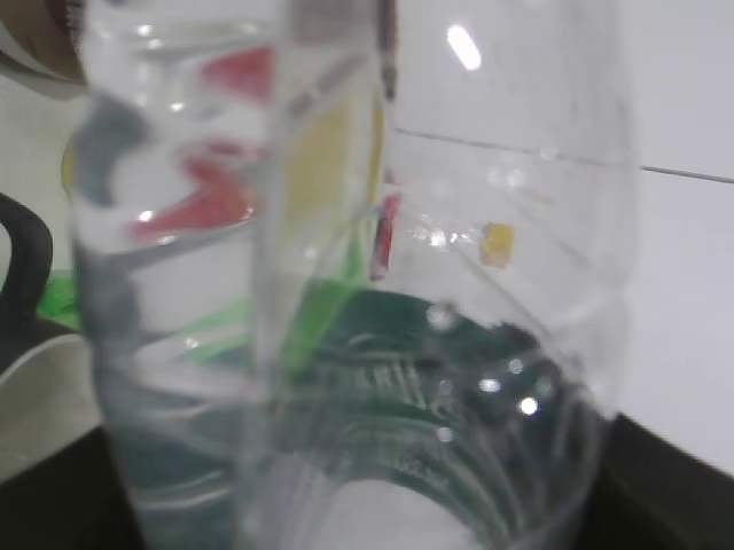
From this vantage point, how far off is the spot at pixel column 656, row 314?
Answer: approx. 428 millimetres
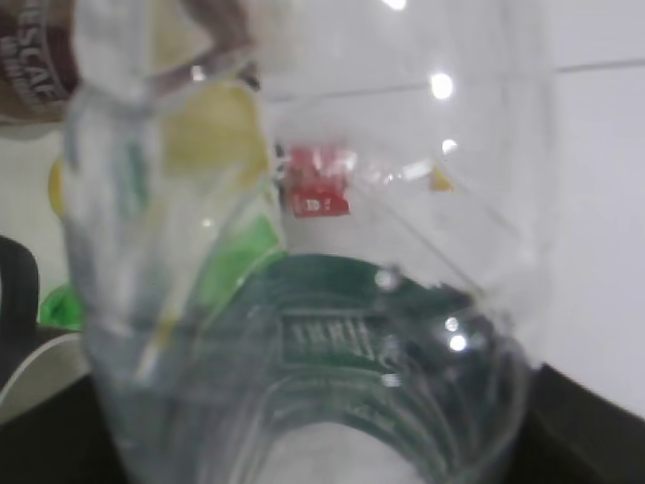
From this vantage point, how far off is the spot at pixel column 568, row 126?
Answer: approx. 388 millimetres
